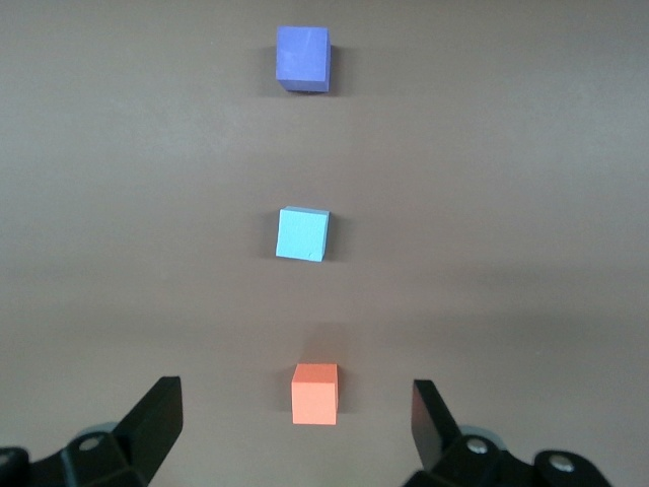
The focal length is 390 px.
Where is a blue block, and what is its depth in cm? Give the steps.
Location: (303, 233)
Opposite edges: (299, 259), (305, 208)
Size in the image = √((305 − 299)² + (259 − 208)²) = 51 px
True size ≈ 6.3 cm
Distance from the camera = focal length × true size / size in the image = 390 × 6.3 / 51 = 48.2 cm
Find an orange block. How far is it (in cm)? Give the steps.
Location: (313, 394)
Opposite edges: (314, 363), (314, 424)
Size in the image = 424 − 363 = 61 px
True size ≈ 8.2 cm
Distance from the camera = focal length × true size / size in the image = 390 × 8.2 / 61 = 52.4 cm
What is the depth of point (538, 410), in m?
0.574
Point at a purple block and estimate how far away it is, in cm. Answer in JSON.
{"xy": [303, 59], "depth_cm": 45.9}
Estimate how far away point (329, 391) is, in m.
0.532
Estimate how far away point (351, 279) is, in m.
0.558
